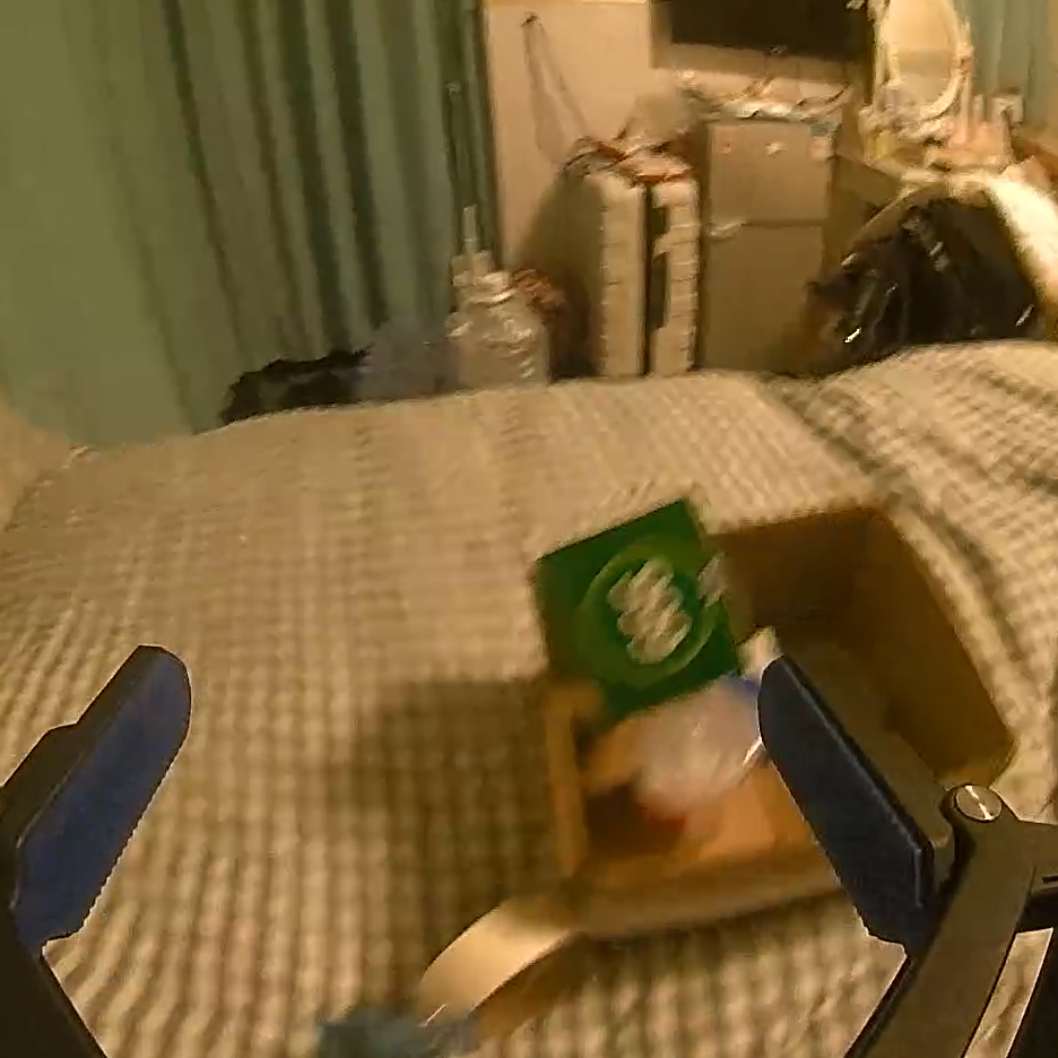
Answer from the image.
Prompt: For someone being photographed and looking back at this camera, is the cardboard box at column 841, row 589 on their right or left?
Response: left

Prompt: If the cardboard box at column 841, row 589 swapped spots with whatever lies at the centre of the frame, would the centre item head right or left?
Response: right

